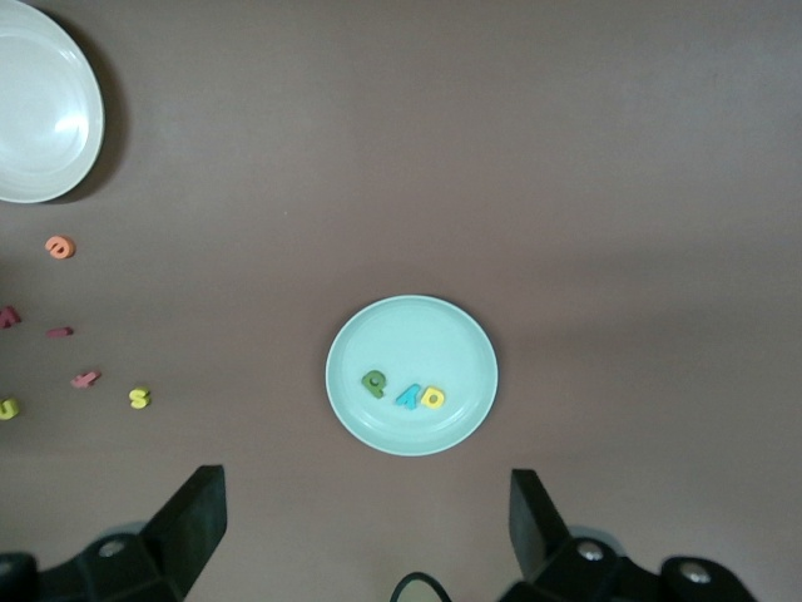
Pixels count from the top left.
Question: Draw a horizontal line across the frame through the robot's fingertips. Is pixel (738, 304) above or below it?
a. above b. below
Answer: a. above

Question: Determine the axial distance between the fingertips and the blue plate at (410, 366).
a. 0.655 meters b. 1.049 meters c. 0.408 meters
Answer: c. 0.408 meters

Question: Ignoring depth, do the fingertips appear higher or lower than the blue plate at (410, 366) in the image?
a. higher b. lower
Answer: b. lower

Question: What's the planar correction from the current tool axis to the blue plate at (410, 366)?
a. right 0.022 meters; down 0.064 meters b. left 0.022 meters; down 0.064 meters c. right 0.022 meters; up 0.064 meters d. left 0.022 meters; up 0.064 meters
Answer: a. right 0.022 meters; down 0.064 meters

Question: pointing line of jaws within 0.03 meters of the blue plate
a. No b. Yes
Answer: a. No

